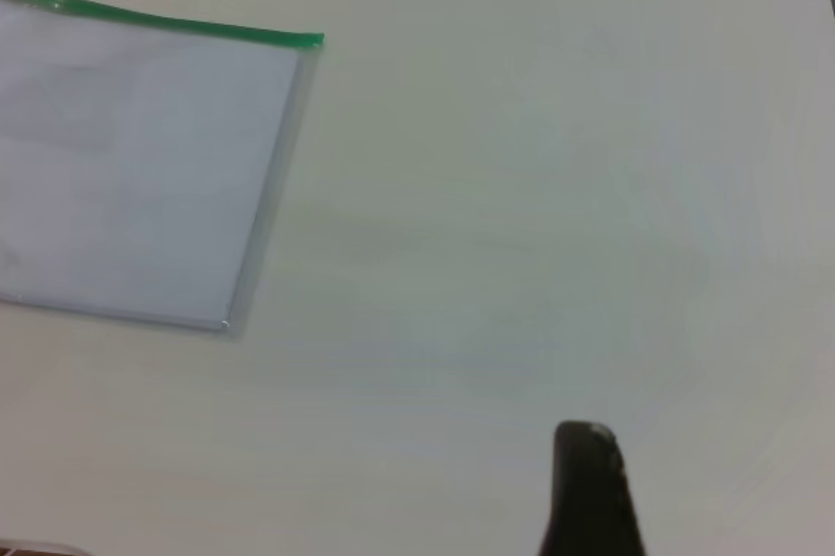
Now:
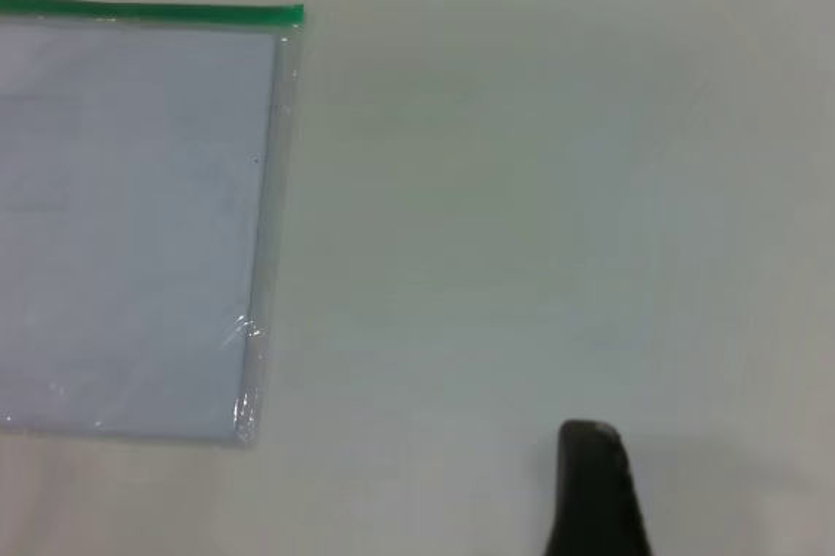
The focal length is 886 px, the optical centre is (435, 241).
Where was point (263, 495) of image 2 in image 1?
[239, 379]
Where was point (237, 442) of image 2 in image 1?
[221, 332]
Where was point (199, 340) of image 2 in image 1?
[201, 256]
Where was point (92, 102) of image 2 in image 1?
[142, 79]
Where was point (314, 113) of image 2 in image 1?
[322, 107]
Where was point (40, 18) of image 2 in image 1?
[110, 19]
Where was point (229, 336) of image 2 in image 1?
[228, 255]
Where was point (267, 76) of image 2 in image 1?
[287, 78]
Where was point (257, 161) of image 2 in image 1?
[271, 134]
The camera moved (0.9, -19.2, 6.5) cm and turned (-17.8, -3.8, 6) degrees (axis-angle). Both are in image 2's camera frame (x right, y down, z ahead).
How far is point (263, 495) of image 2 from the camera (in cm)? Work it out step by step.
Match in image 1: (239, 379)
Lens distortion: small
Without the rotation = (239, 379) rotated by (17.8, 3.8, -6) degrees = (301, 118)
Shift in y = 118 − 495 = -377 px
Pixels from centre = 118 − 241 = -123 px
Depth = (focal length × move down − pixels from centre × move ahead) ÷ shift = (886 × (-19.2) − (-123) × 6.5) ÷ (-377) = (-17011.2 − (-799.5)) ÷ (-377) = -16211.7 ÷ (-377) = 43.0 cm
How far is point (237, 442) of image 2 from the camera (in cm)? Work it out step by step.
Match in image 1: (221, 332)
Lens distortion: small
Without the rotation = (221, 332) rotated by (17.8, 3.8, -6) degrees = (276, 74)
Shift in y = 74 − 442 = -368 px
Pixels from centre = 74 − 241 = -167 px
Depth = (focal length × move down − pixels from centre × move ahead) ÷ shift = (886 × (-19.2) − (-167) × 6.5) ÷ (-368) = (-17011.2 − (-1085.5)) ÷ (-368) = -15925.7 ÷ (-368) = 43.3 cm
